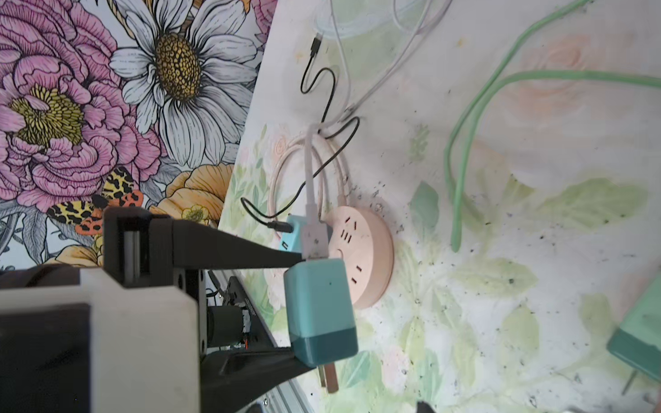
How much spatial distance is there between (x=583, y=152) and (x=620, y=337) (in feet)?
0.346

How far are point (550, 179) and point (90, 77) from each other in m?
0.682

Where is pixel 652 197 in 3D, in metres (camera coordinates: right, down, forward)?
(0.175, -0.004, 0.161)

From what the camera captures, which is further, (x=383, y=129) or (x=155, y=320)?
(x=383, y=129)

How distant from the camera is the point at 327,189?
393mm

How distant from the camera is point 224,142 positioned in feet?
2.309

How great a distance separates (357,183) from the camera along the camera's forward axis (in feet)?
1.146

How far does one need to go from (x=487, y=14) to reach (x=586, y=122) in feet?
0.402

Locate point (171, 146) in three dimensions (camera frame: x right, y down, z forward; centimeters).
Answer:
(-32.6, -11.1, 65.1)

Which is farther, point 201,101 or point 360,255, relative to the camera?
point 201,101

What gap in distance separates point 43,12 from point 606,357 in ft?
2.515

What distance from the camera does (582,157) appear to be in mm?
190

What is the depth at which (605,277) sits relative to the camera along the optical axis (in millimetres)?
167

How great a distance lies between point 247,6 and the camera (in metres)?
0.644

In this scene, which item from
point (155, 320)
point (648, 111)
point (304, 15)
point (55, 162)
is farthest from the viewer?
point (55, 162)

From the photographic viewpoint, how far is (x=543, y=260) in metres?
0.193

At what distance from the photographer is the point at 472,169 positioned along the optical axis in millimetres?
245

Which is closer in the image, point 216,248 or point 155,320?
point 155,320

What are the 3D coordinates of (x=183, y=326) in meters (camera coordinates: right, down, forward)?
(-0.034, 0.026, 0.068)

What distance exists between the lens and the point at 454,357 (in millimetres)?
224

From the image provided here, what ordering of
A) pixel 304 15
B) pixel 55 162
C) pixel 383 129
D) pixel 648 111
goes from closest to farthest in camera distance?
1. pixel 648 111
2. pixel 383 129
3. pixel 304 15
4. pixel 55 162

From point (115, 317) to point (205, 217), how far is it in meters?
0.724

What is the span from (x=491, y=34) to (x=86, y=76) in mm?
621
